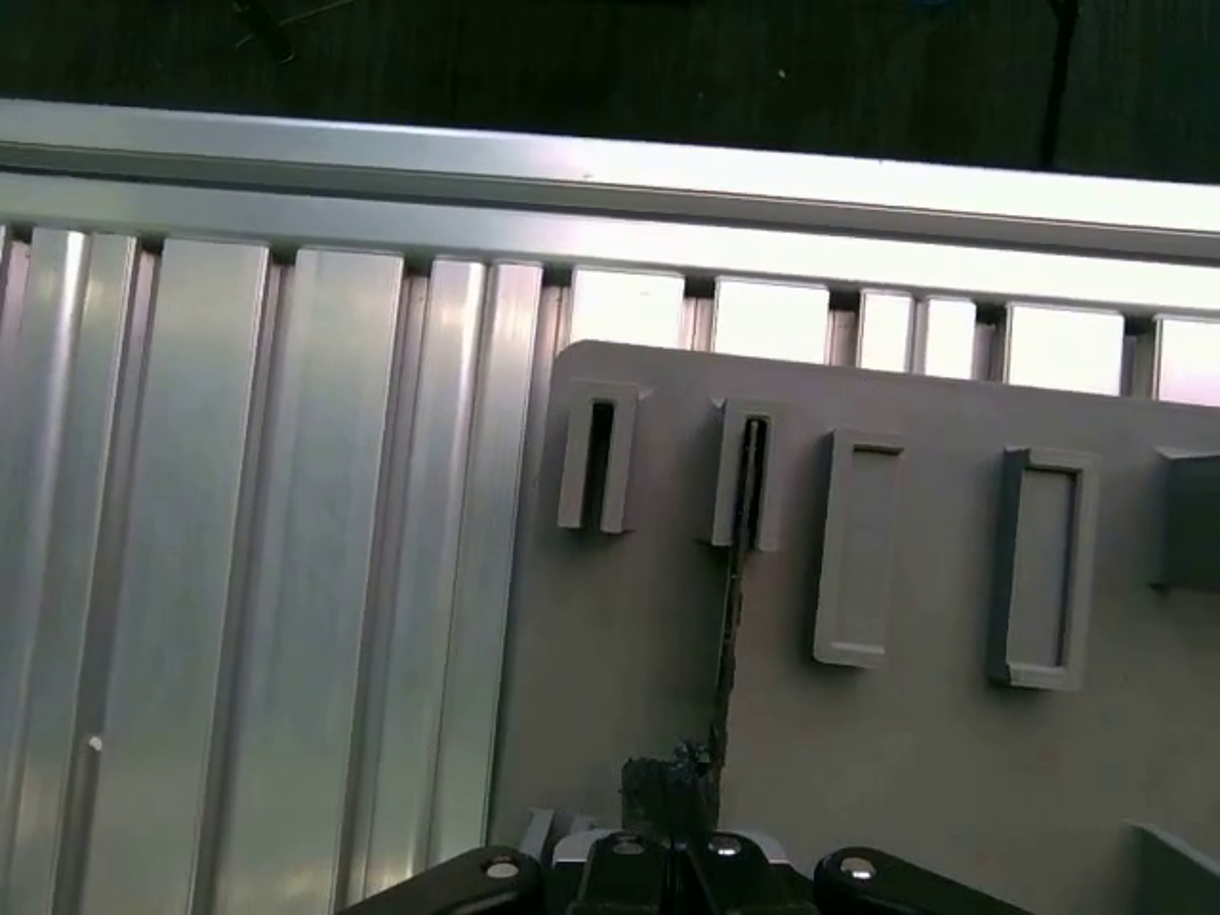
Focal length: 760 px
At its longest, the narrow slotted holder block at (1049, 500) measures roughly 5.7 cm.
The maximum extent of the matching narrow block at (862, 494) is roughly 5.7 cm.
